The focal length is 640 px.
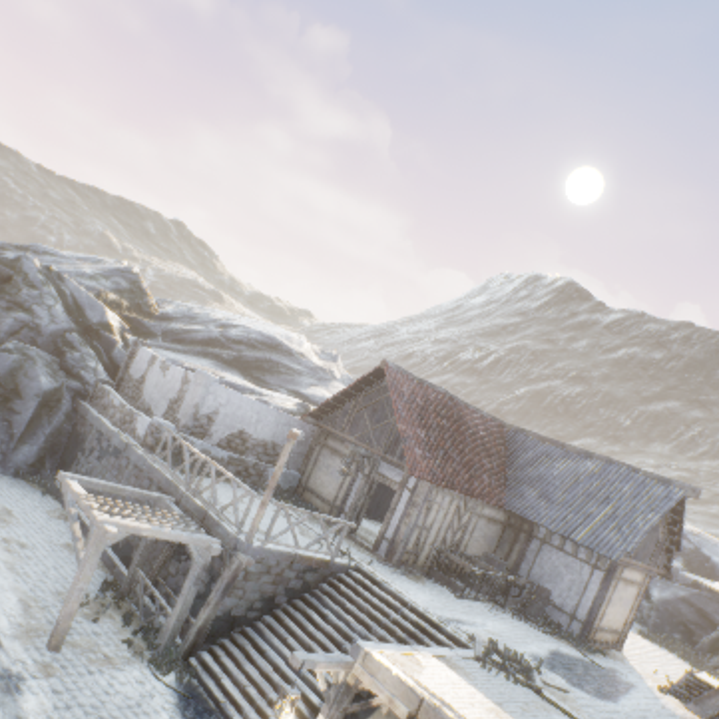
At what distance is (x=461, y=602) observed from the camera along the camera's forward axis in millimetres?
18915

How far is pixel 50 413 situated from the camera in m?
24.7

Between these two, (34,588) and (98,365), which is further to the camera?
(98,365)

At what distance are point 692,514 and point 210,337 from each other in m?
61.6

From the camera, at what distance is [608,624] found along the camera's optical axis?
21013mm

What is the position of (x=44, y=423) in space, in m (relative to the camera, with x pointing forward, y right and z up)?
(24.37, -12.43, -2.58)

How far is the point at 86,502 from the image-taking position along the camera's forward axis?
46.2 ft

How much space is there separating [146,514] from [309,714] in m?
5.87

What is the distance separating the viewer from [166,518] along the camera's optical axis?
49.9ft

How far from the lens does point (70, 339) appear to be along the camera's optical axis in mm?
27019

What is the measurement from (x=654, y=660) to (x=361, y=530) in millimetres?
11549

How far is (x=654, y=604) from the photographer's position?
29985 mm

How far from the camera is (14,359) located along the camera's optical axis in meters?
24.6

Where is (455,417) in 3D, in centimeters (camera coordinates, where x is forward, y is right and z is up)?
(2343, 345, -221)

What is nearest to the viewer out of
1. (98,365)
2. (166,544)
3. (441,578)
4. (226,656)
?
(226,656)

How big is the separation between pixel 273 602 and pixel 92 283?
2292 cm

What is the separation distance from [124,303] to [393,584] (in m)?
25.0

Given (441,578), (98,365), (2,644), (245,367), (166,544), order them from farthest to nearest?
(245,367) > (98,365) > (441,578) > (166,544) > (2,644)

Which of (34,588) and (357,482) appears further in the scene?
(357,482)

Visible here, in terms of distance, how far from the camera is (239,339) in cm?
3774

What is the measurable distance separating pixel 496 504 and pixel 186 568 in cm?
1117

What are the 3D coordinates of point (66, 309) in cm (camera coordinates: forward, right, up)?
(2817, -1317, 213)

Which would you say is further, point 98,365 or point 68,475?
point 98,365
